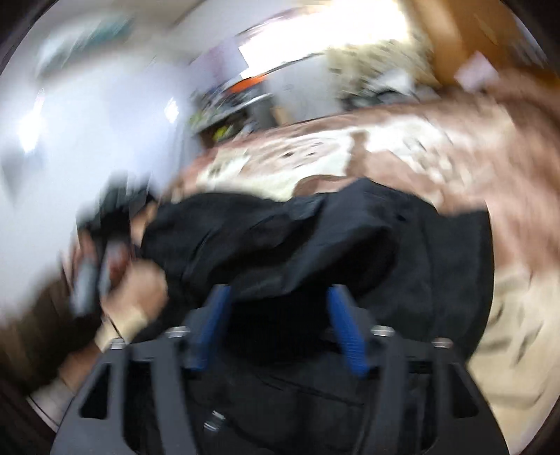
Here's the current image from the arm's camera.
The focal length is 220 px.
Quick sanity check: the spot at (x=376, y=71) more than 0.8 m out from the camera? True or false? True
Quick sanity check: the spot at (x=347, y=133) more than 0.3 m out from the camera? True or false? True
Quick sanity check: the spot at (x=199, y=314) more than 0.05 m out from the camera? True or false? True
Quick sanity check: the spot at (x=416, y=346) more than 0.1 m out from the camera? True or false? False
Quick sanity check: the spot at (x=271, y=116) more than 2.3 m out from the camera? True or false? False
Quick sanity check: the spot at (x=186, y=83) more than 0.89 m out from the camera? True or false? True
